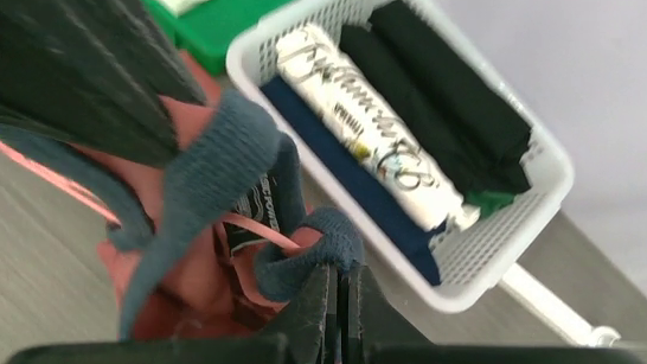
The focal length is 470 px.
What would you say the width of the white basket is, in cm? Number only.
35.4
